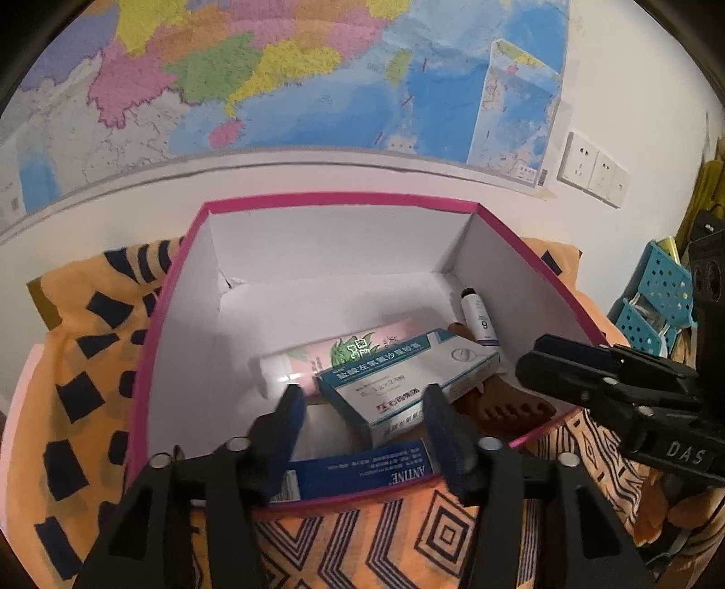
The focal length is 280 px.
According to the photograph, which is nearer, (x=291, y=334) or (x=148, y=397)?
(x=148, y=397)

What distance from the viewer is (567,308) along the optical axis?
0.621 feet

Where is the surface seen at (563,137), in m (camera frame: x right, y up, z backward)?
(0.292, 0.266, -0.264)

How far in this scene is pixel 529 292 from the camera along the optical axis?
0.23 m

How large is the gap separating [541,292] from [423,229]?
0.14m

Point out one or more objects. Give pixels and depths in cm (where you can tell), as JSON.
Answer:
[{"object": "brown wooden comb", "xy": [503, 408], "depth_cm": 16.5}, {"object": "map", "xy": [272, 68]}, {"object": "teal-and-white medicine carton", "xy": [408, 376]}, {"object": "pink-rimmed white box", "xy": [345, 204], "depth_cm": 25.2}, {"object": "pink tube", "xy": [317, 358], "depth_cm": 20.1}, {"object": "blue carton", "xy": [363, 476], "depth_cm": 11.9}]

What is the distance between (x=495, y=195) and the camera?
0.33 metres

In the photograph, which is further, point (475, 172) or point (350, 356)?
point (475, 172)

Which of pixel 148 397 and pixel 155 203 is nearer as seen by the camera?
pixel 148 397

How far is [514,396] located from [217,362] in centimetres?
23.9

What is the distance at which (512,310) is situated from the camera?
0.26 meters

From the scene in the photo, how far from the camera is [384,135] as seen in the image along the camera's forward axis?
0.817 feet

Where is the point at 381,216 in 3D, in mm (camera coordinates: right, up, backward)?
(18, 104, -271)

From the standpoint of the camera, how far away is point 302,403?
0.11 metres

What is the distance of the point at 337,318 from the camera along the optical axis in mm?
276

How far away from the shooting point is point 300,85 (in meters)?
0.19

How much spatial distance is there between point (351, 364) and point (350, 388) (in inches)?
0.93

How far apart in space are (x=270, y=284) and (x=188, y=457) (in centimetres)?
20.6
